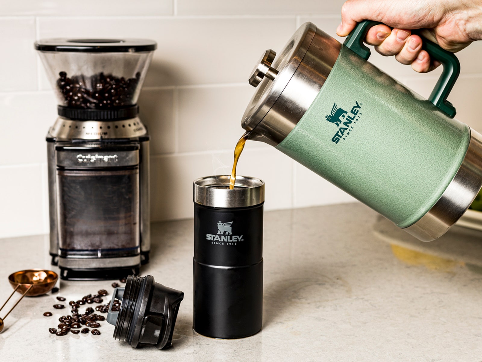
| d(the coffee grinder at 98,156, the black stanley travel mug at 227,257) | 226mm |
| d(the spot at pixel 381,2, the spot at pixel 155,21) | 399mm |
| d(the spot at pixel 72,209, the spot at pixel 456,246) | 517mm |
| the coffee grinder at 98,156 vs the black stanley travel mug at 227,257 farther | the coffee grinder |
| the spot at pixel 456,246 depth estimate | 1192mm |
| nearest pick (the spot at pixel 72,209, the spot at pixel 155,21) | the spot at pixel 72,209 |
